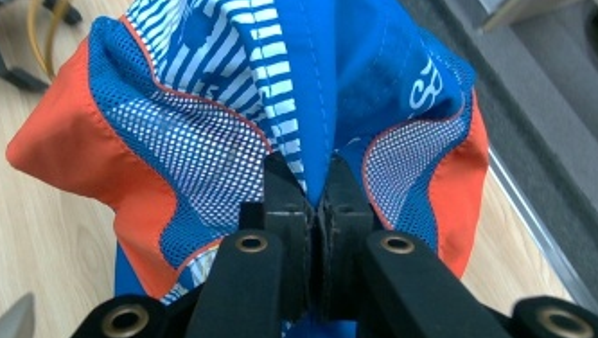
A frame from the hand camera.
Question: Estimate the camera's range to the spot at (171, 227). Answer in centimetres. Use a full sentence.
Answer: In this image, the depth of the spot at (171, 227) is roughly 11.7 cm.

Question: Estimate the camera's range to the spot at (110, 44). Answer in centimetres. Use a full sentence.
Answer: In this image, the depth of the spot at (110, 44) is roughly 10.8 cm.

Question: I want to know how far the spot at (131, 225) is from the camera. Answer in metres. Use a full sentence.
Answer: From the viewpoint of this photo, the spot at (131, 225) is 0.124 m away.

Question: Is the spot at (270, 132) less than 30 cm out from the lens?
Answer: Yes

